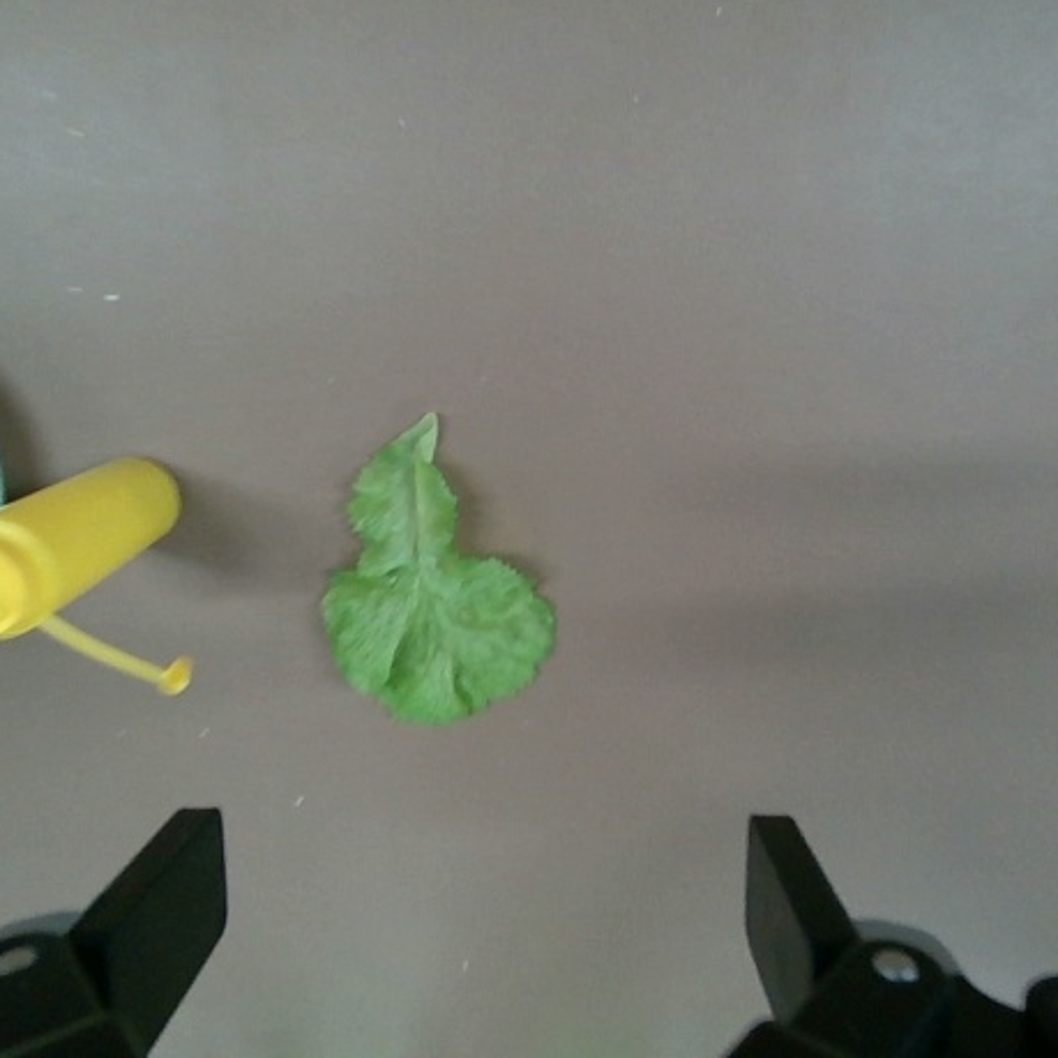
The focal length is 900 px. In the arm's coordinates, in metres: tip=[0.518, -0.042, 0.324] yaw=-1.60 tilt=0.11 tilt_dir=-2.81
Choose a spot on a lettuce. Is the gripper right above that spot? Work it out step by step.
Lettuce: pixel (436, 609)
Spot straight below the gripper: (500, 487)
Offset right in the image ≈ -0.036 m
Offset up in the image ≈ -0.064 m
Image right, in the arm's axes = (cos(yaw), sin(yaw)) = (cos(-1.60), sin(-1.60)) = (-0.029, -1.000)
Image up, in the arm's axes = (-sin(yaw), cos(yaw)) = (1.000, -0.029)
Move = offset right × image right + offset up × image up = -0.036 × (-0.029, -1.000) + (-0.064) × (1.000, -0.029) = (-0.063, 0.038) m
New position = tip + move = (0.518, -0.042) + (-0.063, 0.038) = (0.455, -0.004) m
Length of the move = √((-0.063)² + 0.038²) = 0.074 m
Lined up (within 0.02 m)? 0.074 ≥ 0.02, so no
